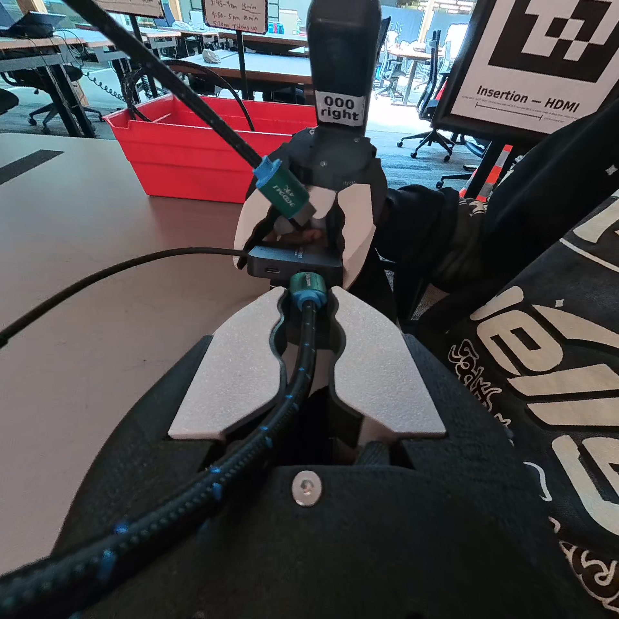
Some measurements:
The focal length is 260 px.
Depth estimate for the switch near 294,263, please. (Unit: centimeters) Approx. 16.1 centimeters.
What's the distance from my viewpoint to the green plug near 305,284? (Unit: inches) Approx. 5.1 inches.
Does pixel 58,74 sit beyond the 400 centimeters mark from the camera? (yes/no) No.
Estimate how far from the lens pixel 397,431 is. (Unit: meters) Approx. 0.063 meters.
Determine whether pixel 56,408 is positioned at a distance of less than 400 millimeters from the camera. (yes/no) Yes.
